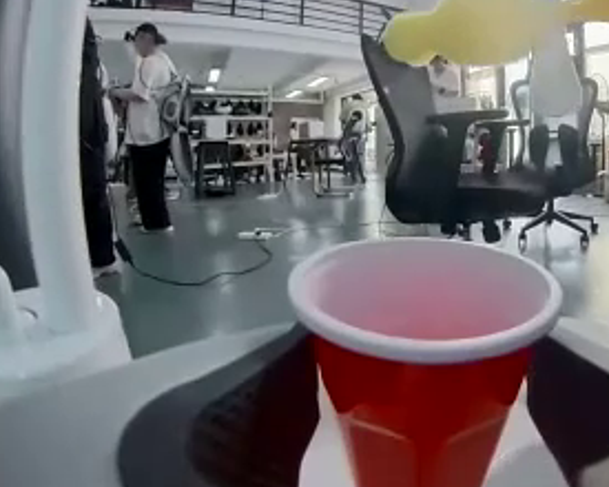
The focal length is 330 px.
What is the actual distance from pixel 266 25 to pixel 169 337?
5.007 metres

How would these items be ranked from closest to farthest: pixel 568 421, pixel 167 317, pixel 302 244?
pixel 568 421
pixel 167 317
pixel 302 244

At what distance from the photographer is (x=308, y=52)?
4986 mm

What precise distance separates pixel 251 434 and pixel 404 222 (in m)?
1.155

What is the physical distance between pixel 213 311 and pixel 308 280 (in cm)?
145.0

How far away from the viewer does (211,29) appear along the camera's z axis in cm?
451.7

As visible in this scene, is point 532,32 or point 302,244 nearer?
point 532,32

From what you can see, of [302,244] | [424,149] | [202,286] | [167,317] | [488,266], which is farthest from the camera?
[302,244]

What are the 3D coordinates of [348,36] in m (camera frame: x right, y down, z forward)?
(0.593, -3.558, 5.080)

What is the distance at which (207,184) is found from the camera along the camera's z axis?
178.01 inches

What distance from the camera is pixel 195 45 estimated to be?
183.42 inches

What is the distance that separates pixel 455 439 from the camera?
3.55 inches

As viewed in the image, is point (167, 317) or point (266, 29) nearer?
point (167, 317)

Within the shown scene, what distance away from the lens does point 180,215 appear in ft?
11.006

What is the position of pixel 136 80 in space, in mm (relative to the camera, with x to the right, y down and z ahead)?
(-1264, -1069, 2235)

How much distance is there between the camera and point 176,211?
139.78 inches

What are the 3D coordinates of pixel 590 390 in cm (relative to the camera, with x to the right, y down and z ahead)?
(6.7, 4.2, 6.4)

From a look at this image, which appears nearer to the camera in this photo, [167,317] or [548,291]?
[548,291]

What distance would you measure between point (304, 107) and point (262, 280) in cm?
441.1

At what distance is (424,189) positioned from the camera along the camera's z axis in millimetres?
1016

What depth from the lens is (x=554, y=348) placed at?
0.243 ft

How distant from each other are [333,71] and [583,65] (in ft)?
13.643

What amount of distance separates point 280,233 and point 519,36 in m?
2.499
